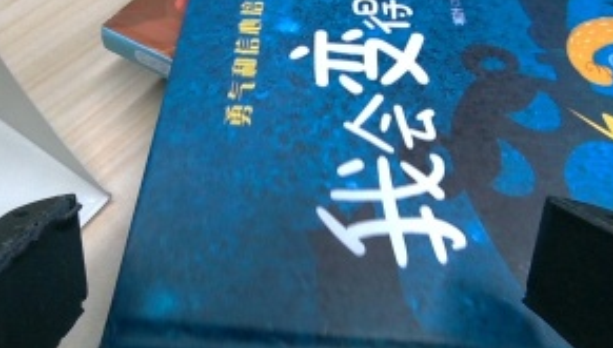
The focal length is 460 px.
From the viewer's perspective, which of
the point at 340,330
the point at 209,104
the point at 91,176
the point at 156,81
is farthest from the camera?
the point at 156,81

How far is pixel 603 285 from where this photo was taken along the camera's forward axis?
75 millimetres

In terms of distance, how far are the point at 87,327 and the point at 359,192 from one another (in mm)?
92

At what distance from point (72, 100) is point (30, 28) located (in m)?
0.05

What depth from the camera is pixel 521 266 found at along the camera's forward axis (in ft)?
0.31

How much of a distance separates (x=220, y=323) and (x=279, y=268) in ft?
0.05

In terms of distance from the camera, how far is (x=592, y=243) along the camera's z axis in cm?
7.6

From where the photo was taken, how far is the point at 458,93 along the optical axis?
0.12m

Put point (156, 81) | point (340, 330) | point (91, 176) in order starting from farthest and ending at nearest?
point (156, 81) > point (91, 176) > point (340, 330)

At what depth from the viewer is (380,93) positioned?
4.73 inches

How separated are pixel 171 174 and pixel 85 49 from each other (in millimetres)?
123

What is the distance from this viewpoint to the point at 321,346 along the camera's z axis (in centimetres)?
8.2

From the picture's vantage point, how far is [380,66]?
128mm

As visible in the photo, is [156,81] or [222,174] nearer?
[222,174]

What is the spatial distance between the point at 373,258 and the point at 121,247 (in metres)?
0.09

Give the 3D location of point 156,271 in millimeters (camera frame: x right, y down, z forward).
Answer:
(-29, 19, 86)

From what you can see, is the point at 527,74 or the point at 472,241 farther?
the point at 527,74

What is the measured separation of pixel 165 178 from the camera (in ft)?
0.32

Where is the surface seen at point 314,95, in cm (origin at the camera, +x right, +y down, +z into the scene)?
(0.2, -2.0, 11.8)

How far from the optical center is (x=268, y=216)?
0.10 metres

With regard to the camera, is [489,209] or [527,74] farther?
[527,74]

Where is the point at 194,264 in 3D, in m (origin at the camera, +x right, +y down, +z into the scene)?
(-0.022, 0.018, 0.088)

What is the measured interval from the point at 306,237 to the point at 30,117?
0.351 feet
